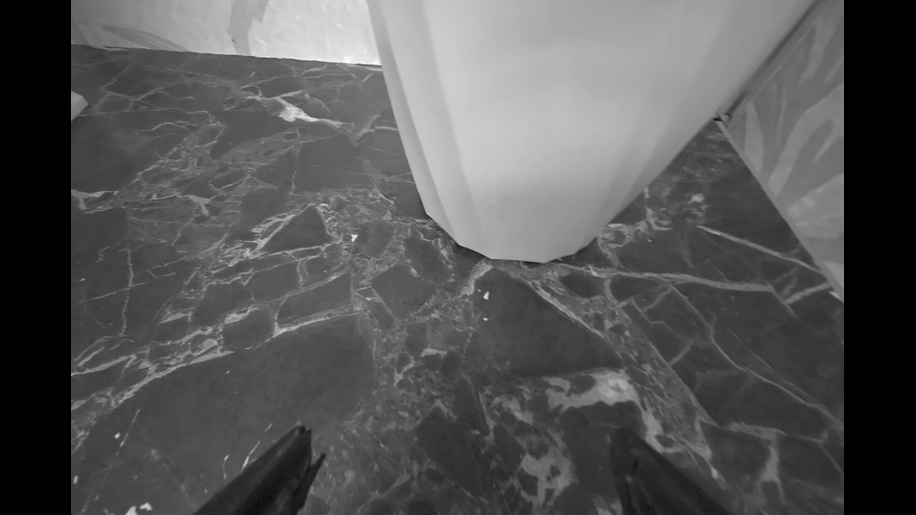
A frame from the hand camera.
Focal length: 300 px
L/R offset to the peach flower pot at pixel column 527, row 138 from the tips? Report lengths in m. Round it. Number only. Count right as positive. 0.03
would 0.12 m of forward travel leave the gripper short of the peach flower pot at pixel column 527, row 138 nope
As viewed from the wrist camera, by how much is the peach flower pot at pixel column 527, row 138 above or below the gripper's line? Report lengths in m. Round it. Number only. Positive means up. 0.08
